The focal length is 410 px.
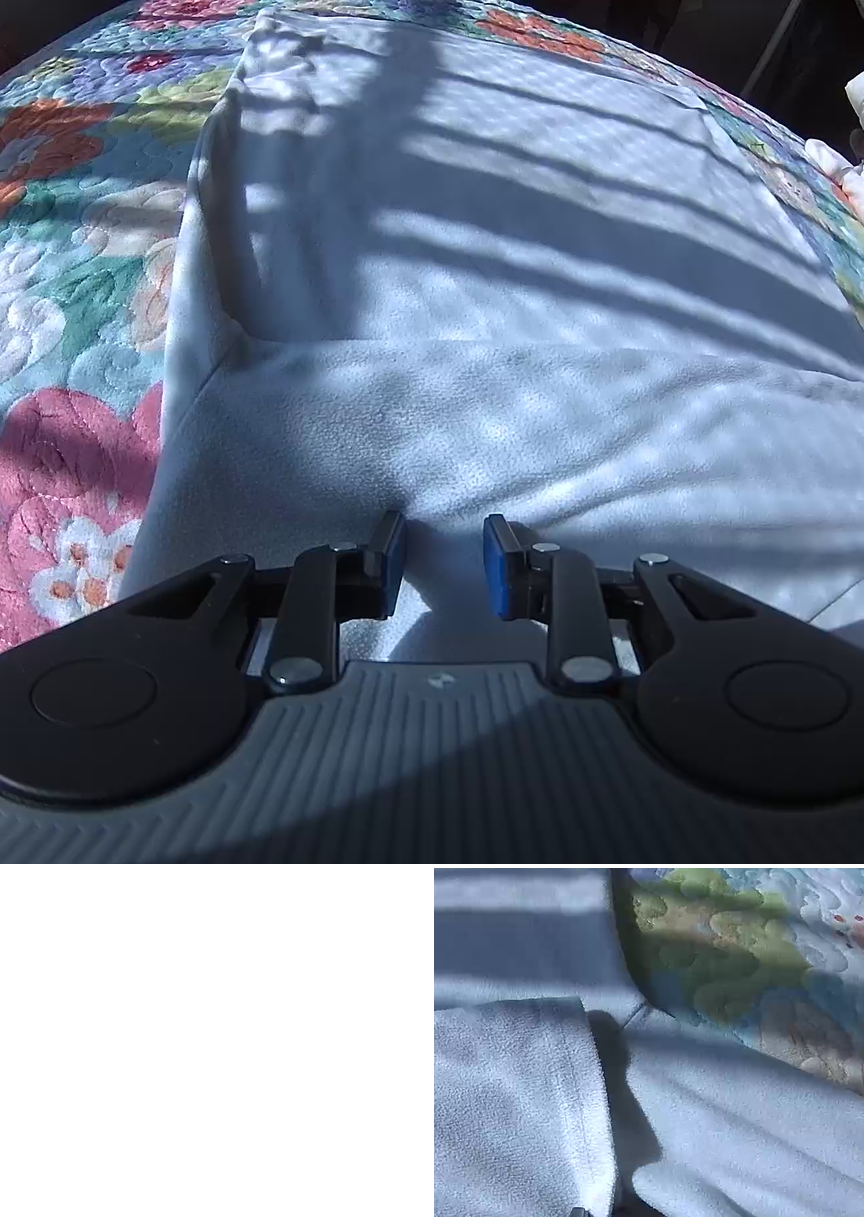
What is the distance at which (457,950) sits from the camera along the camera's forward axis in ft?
0.73

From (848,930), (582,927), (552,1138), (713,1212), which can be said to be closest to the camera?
(713,1212)

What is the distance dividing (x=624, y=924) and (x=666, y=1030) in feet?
0.29

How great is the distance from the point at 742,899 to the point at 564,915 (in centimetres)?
11.9

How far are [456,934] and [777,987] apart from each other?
0.19 metres

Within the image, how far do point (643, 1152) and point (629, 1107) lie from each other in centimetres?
2.1

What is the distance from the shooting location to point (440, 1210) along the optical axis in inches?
5.63

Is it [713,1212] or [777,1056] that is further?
[777,1056]

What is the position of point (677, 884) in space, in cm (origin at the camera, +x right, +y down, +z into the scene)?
(2.1, -10.9, 27.2)

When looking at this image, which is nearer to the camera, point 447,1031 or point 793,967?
point 447,1031

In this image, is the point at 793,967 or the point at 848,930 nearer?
the point at 793,967

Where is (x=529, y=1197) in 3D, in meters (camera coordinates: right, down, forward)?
(-0.045, 0.058, 0.145)

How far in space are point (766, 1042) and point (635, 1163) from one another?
96mm

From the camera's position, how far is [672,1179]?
5.64 inches

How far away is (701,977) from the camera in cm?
22.7

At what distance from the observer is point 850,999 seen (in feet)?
0.75

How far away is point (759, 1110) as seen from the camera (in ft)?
0.57

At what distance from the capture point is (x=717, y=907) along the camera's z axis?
10.32 inches

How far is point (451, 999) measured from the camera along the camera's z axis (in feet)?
0.66

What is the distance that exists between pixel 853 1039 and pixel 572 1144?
0.16m

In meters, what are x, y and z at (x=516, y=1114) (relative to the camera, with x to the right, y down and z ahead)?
(-0.054, 0.029, 0.163)

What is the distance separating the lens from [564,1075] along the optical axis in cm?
17.0

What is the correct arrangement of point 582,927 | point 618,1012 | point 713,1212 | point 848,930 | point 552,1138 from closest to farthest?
point 713,1212 → point 552,1138 → point 618,1012 → point 582,927 → point 848,930
